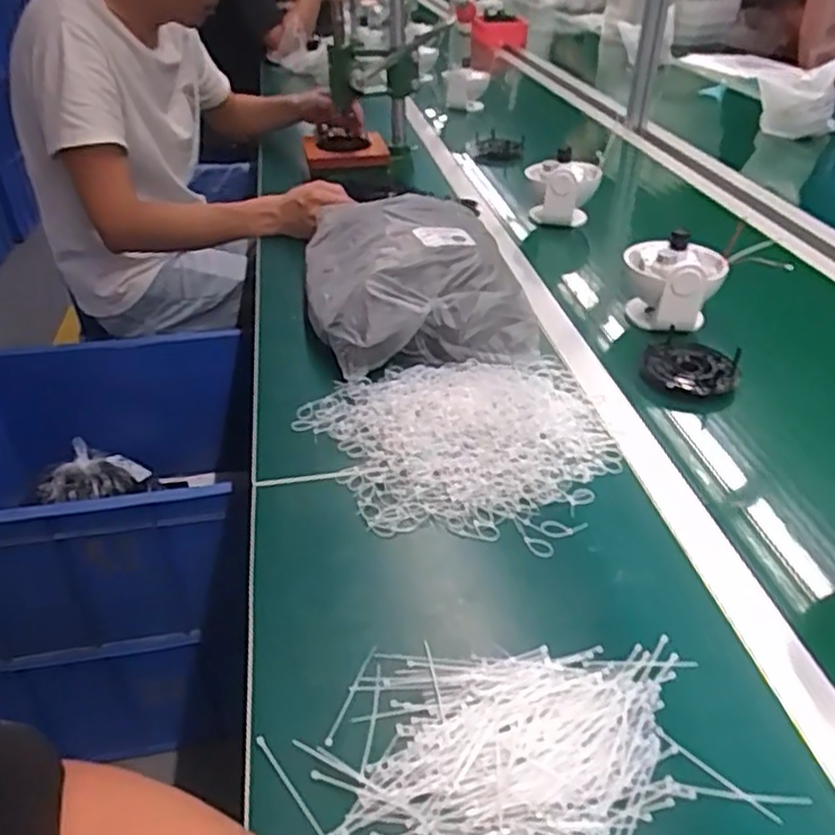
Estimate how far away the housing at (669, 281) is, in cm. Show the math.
Opposite edges: (624, 265), (729, 265)
Physical size ~ 12.9 cm
Apparent size = 729 - 624 = 105 px
Focal length ~ 710 px
Distance = focal length * physical size / apparent size = 710 * 12.9 / 105 = 87.2 cm
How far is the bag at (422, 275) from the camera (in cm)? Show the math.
Opposite edges: (308, 317), (536, 317)
Physical size ~ 28.7 cm
Apparent size = 536 - 308 = 228 px
Distance = focal length * physical size / apparent size = 710 * 28.7 / 228 = 89.4 cm
